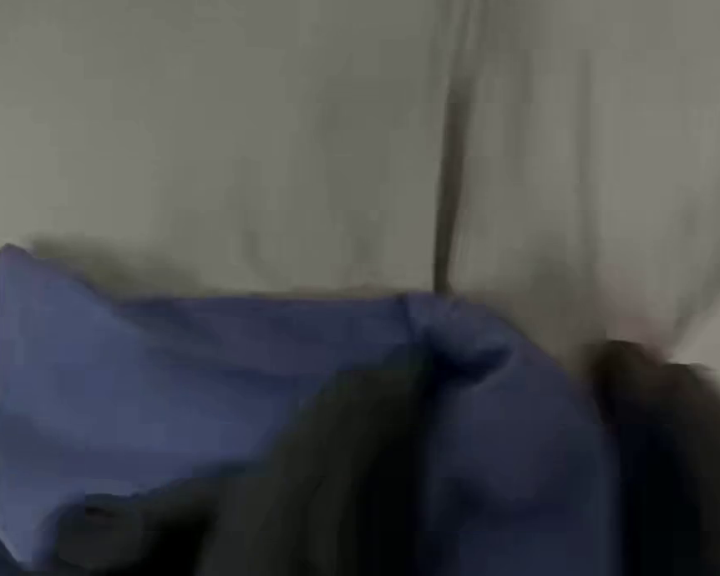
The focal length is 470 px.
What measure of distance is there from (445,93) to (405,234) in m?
0.039

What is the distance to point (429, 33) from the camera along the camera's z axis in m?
0.120

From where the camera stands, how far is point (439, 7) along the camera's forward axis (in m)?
0.121

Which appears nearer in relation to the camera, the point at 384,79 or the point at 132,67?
the point at 384,79

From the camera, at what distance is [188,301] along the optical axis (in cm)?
13.5

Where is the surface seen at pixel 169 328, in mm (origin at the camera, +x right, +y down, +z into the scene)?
(-55, 14, 135)

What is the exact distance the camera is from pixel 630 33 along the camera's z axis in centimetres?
9.7

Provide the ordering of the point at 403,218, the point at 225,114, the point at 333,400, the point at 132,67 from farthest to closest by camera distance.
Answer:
1. the point at 132,67
2. the point at 225,114
3. the point at 403,218
4. the point at 333,400

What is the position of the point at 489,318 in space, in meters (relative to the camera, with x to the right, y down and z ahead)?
(0.028, 0.007, 0.102)

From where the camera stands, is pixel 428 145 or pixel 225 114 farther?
pixel 225 114

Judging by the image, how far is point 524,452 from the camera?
87 millimetres

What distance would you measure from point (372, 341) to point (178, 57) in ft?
0.421

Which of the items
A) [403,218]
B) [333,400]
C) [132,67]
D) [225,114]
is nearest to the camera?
[333,400]

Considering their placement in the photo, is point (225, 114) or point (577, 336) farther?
point (225, 114)

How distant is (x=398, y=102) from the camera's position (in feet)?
0.393

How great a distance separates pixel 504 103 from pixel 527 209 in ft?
0.096

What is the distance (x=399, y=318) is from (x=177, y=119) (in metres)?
0.104

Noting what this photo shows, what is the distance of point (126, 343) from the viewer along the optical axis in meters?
0.140

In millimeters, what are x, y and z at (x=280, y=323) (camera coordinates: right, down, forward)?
(-20, 9, 122)

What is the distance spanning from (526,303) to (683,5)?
9.5 centimetres

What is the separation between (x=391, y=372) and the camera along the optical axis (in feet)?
0.329

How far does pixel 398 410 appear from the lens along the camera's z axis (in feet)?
0.298
